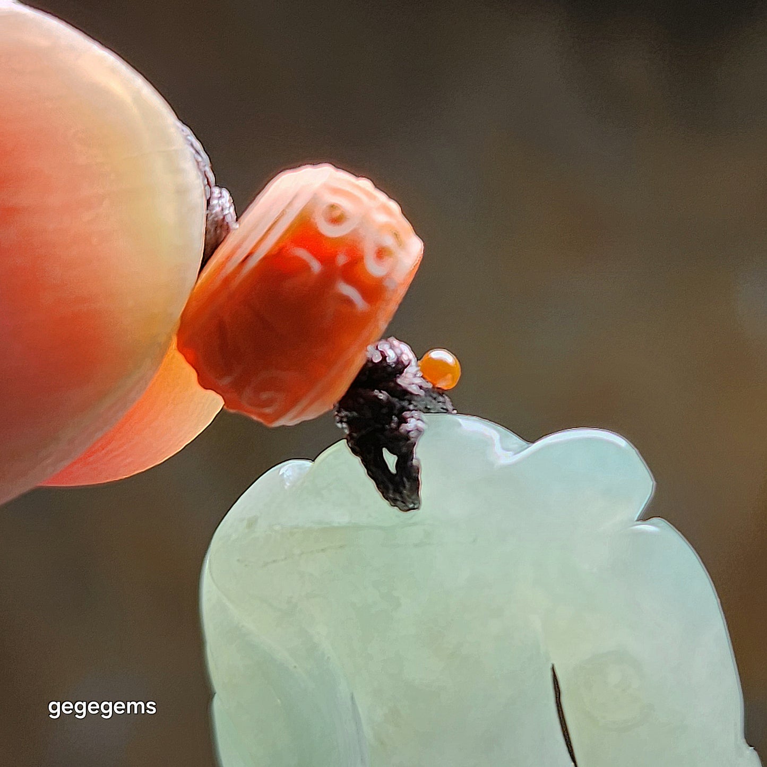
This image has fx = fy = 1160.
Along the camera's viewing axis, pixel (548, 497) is 5.3 cm out.
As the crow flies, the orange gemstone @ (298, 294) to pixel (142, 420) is 1.1 cm.
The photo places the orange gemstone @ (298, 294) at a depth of 4.3 cm.
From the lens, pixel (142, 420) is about 4.9 cm away.
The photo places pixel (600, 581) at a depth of 5.2 cm.
